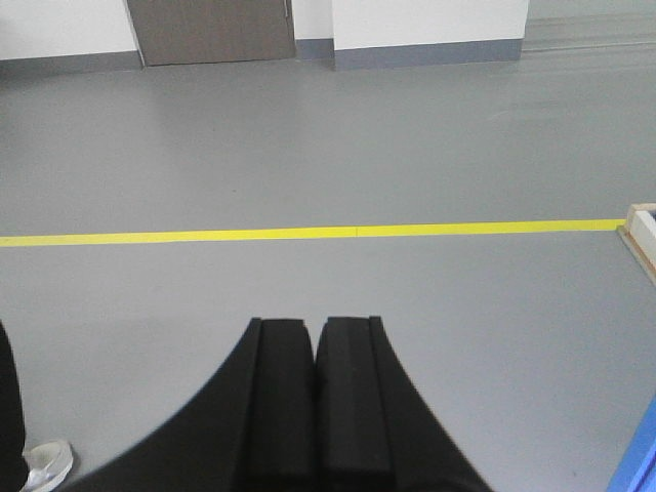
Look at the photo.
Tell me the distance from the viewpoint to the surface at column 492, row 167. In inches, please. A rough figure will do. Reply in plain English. From where the picture was taken, the surface at column 492, row 167 is about 71 in away.
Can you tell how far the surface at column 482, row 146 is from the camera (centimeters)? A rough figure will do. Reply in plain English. The distance from the camera to the surface at column 482, row 146 is 194 cm.
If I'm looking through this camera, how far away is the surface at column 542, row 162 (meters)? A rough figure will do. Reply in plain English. Looking through the camera, the surface at column 542, row 162 is about 1.81 m away.
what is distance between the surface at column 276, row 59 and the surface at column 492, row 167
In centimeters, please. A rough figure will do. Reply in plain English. A straight line from the surface at column 276, row 59 to the surface at column 492, row 167 would be 161 cm long.
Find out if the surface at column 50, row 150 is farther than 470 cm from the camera no
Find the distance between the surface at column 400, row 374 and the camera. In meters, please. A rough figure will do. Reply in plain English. The surface at column 400, row 374 has a depth from the camera of 0.12 m.
